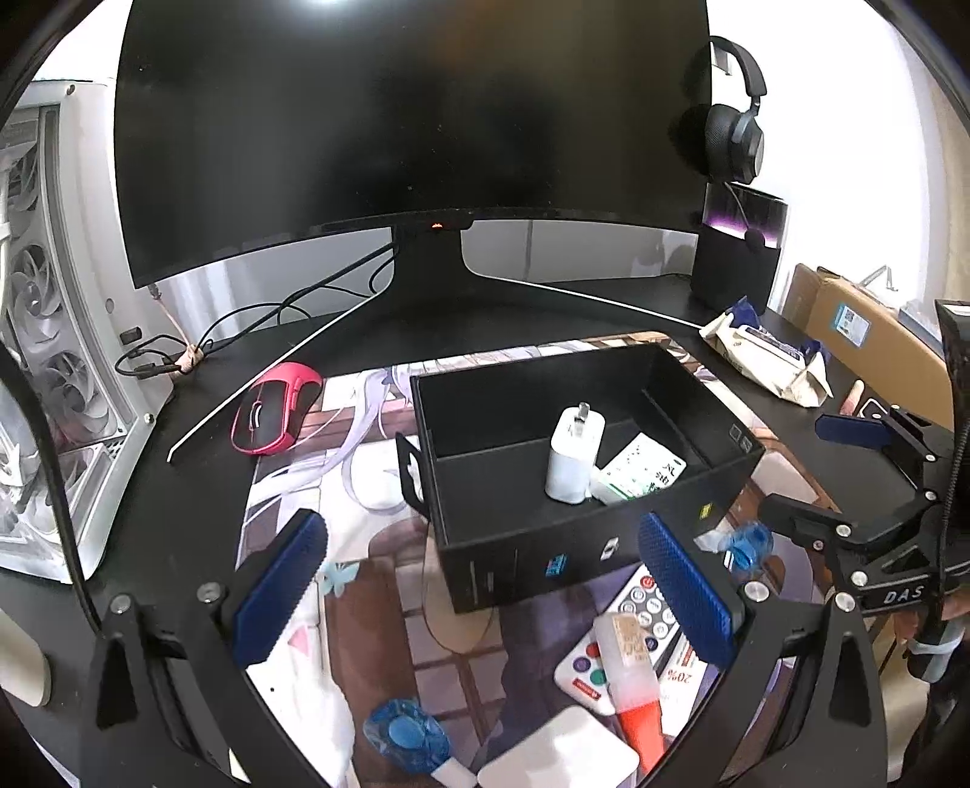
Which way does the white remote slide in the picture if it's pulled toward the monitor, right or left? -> left
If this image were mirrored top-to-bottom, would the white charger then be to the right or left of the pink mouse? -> right
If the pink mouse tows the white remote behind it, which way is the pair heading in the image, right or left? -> left
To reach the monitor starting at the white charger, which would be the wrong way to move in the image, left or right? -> right
